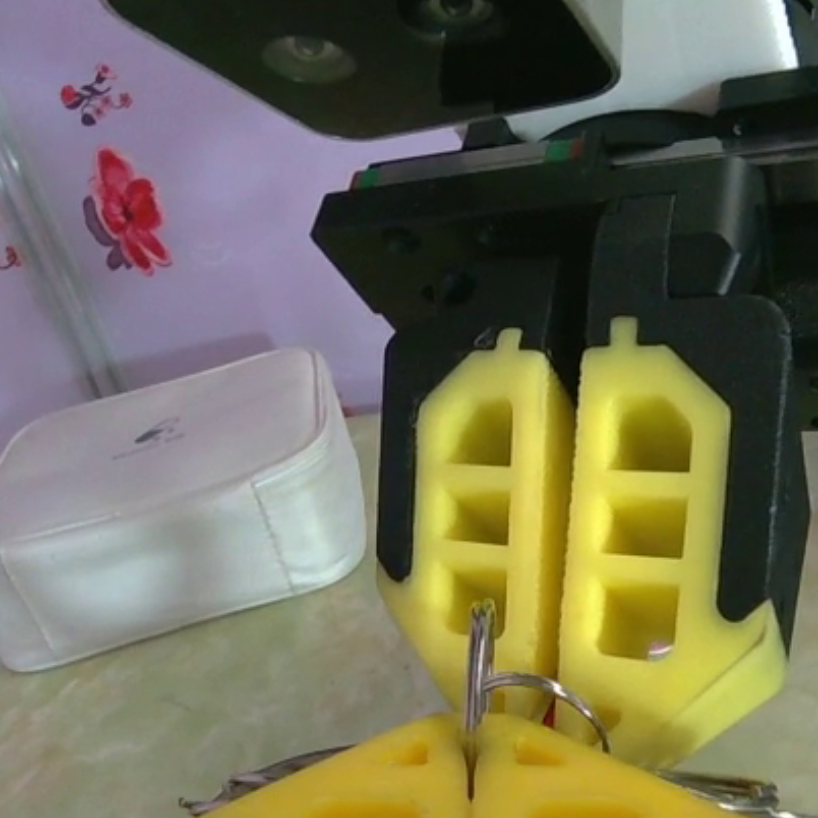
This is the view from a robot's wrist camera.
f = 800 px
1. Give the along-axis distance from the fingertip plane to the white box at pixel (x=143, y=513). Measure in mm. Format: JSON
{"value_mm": 324}
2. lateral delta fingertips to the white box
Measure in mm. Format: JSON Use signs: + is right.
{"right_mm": -196}
